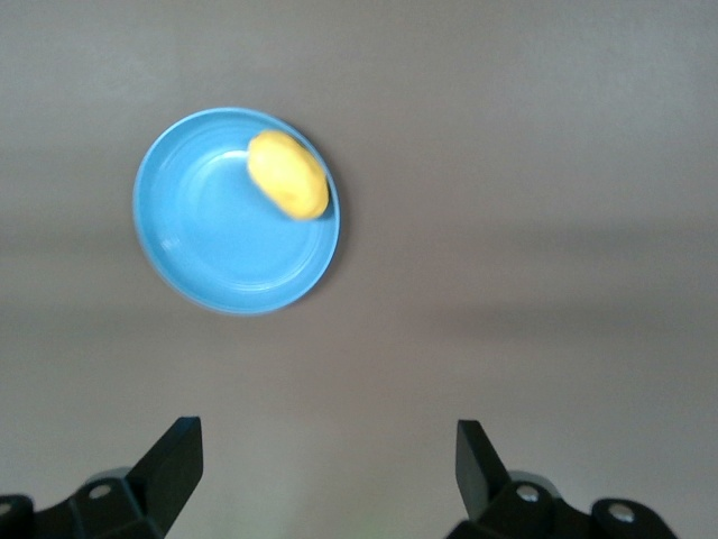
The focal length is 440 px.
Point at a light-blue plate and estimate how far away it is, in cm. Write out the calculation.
Location: (218, 240)
Opposite edges: (134, 211), (339, 211)
Apparent size = 339 − 134 = 205 px
Real size ≈ 19.9 cm
Depth = focal length × real size / apparent size = 440 × 19.9 / 205 = 42.7 cm
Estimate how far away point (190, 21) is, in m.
0.391
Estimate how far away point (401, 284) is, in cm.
45.1
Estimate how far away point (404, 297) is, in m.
0.455
